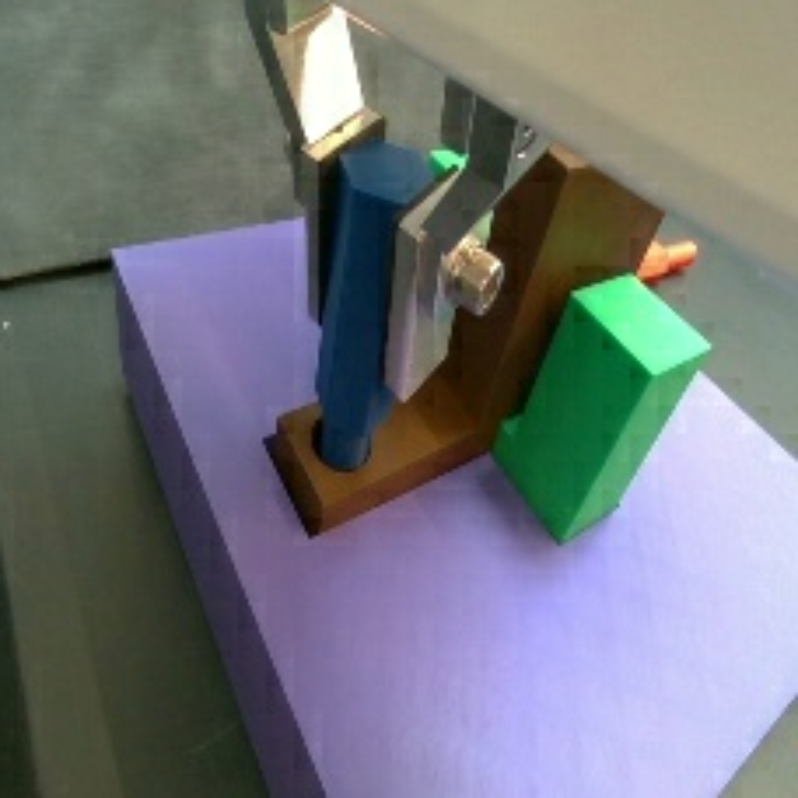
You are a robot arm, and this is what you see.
The green block at (617, 362) measures 3.8 cm across.
The green block at (617, 362) sits 15.2 cm from the camera.
